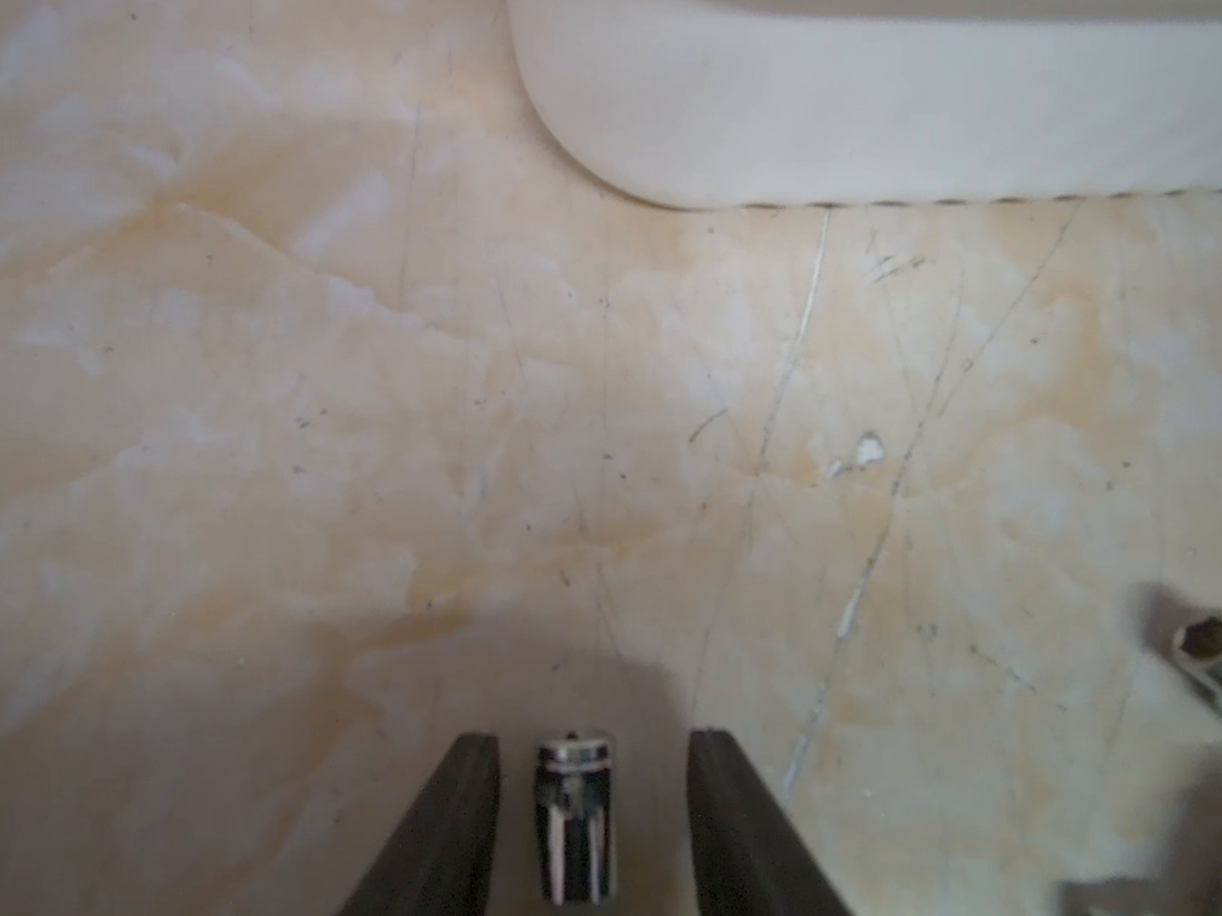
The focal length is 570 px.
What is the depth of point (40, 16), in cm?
13.2
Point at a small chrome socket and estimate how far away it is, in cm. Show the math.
Location: (577, 817)
Edge pixels: (534, 820), (610, 818)
Apparent size = √((610 − 534)² + (820 − 818)²) = 76 px
True size ≈ 1.2 cm
Depth = focal length × true size ÷ apparent size = 570 × 1.2 ÷ 76 = 9.0 cm
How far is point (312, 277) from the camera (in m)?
0.121
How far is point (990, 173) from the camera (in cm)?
12.4
